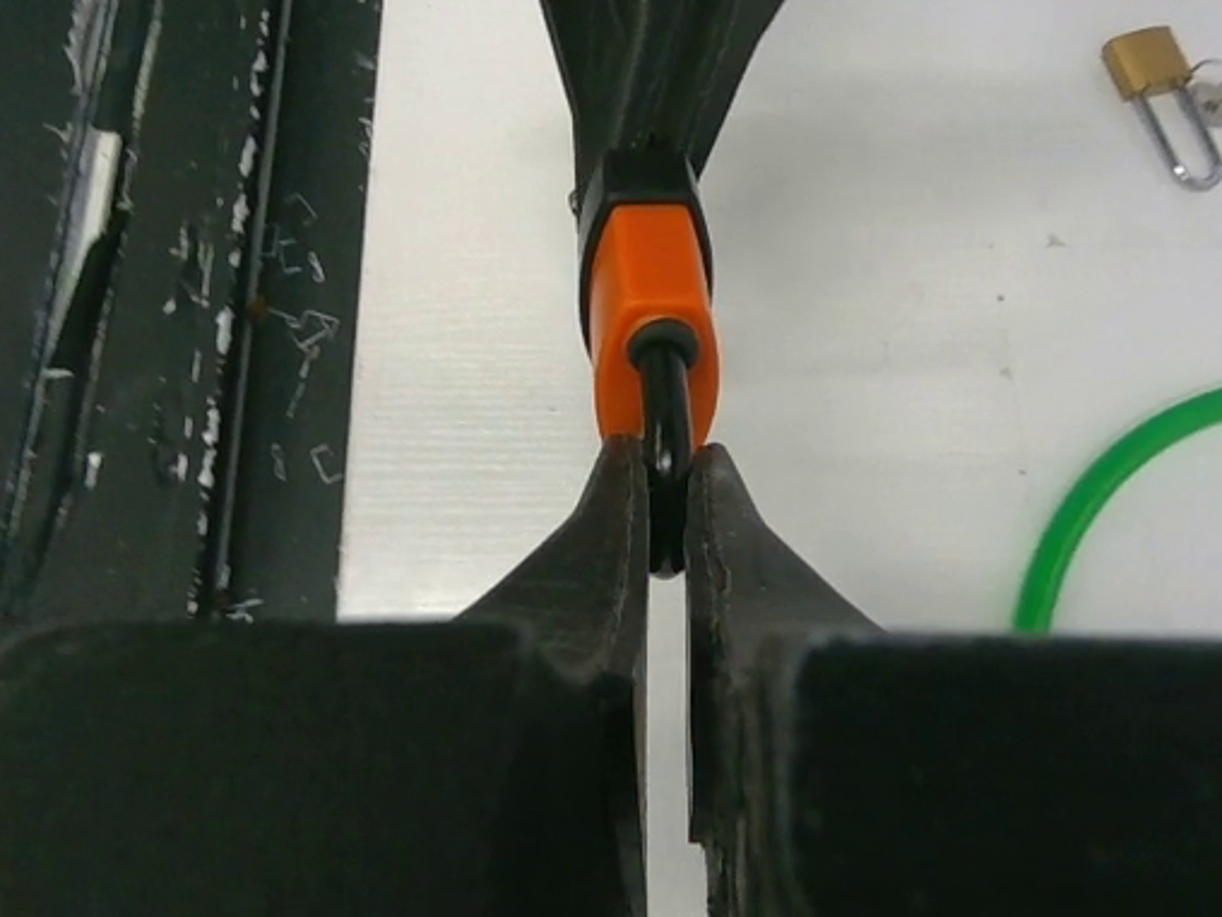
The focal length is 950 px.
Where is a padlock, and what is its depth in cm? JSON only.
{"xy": [1146, 63], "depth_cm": 39.2}
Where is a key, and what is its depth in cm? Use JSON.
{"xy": [1215, 99], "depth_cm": 39.9}
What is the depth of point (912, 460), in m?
0.335
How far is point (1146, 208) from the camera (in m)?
0.380
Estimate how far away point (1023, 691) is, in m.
0.033
